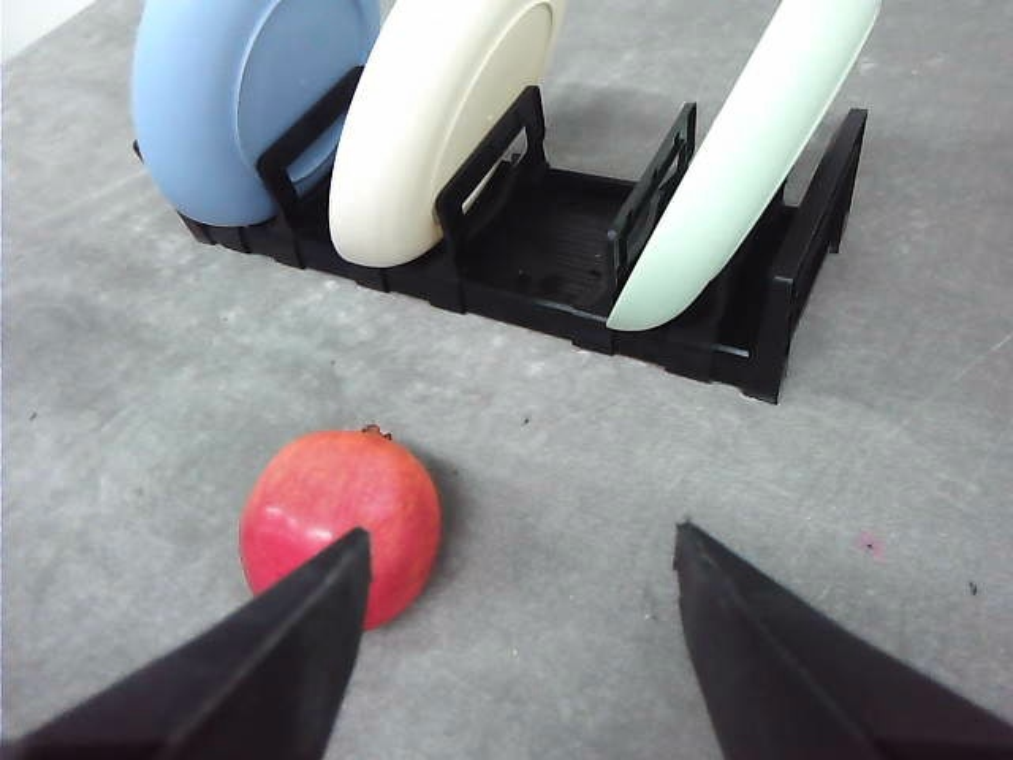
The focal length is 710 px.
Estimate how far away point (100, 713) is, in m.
0.071
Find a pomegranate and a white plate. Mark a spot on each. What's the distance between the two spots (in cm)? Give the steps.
Pomegranate: at (336, 482), depth ≈ 26.7 cm
White plate: at (782, 95), depth ≈ 21.5 cm
Offset in the image plane ≈ 19.2 cm
Depth offset = 26.7 - 21.5 = 5.2 cm
Distance = √(offset in the image plane² + depth offset²) = √(19.2² + 5.2²) = 19.9 cm
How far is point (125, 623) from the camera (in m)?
0.327
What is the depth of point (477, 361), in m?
0.383
